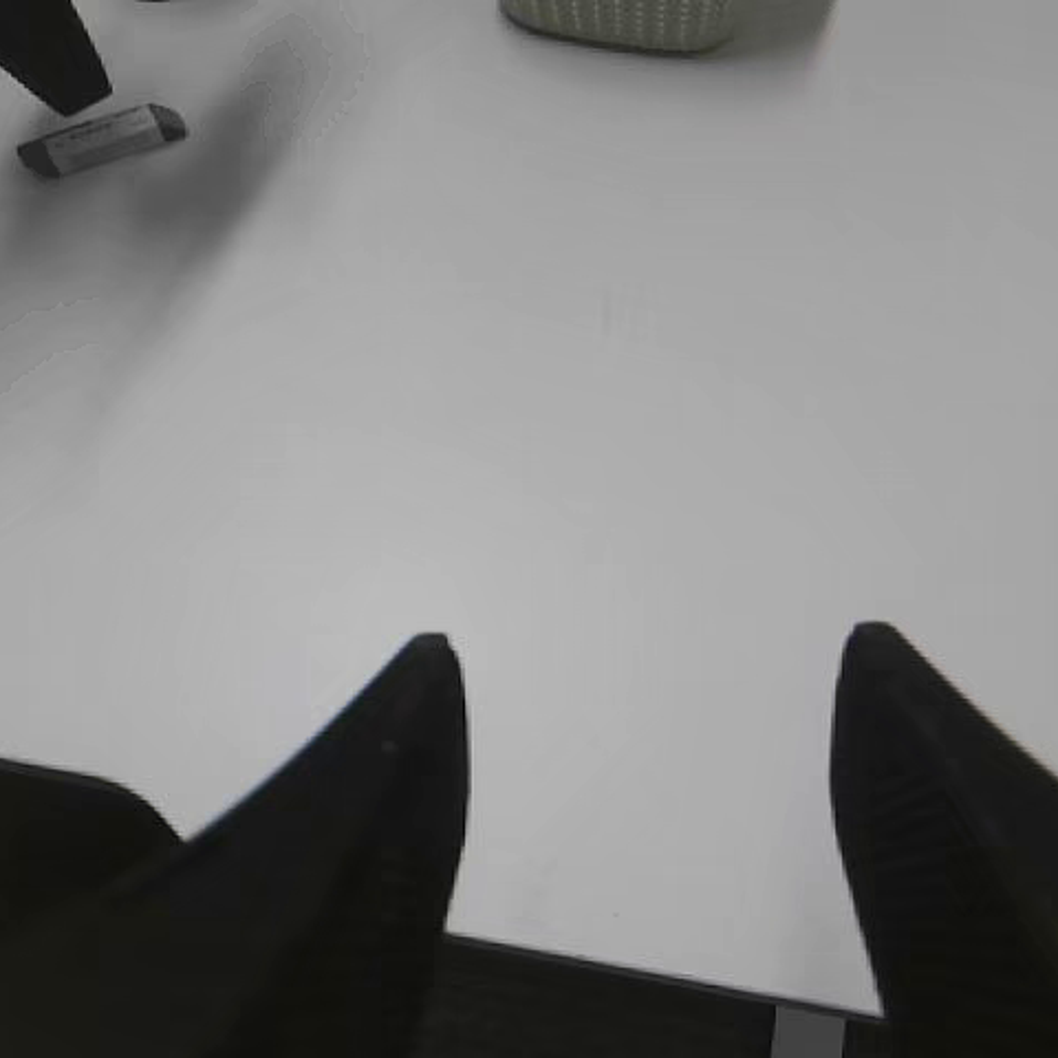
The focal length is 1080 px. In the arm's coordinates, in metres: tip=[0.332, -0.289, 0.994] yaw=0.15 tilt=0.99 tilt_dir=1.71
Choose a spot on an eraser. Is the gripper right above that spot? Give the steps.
Eraser: at (104, 137)
Spot straight below the gripper: (640, 989)
Offset right in the picture ≈ -0.215 m
Offset up in the picture ≈ 0.321 m
Picture right, in the arm's axes = (cos(yaw), sin(yaw)) = (cos(0.15), sin(0.15)) = (0.989, 0.149)
Picture up, in the arm's axes = (-sin(yaw), cos(yaw)) = (-0.149, 0.989)
Move = offset right · picture right + offset up · picture up = -0.215 · (0.989, 0.149) + 0.321 · (-0.149, 0.989) = (-0.260, 0.285) m
New position = tip + move = (0.332, -0.289) + (-0.260, 0.285) = (0.072, -0.004) m
Distance to move = √((-0.260)² + 0.285²) = 0.386 m
Lined up (within 0.02 m)? 0.386 ≥ 0.02, so no
